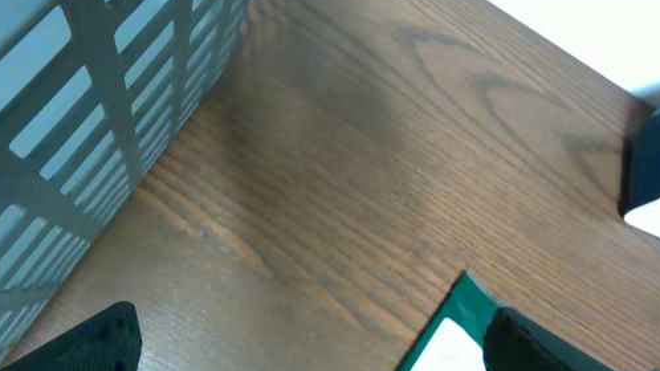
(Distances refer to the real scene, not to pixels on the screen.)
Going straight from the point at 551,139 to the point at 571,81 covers 7.9cm.
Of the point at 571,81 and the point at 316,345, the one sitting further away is the point at 571,81.
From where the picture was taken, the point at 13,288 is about 15.9cm away.
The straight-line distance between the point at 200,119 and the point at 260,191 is 7.3cm.
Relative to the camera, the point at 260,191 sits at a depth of 32.9cm.
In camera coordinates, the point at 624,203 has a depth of 43.6cm.
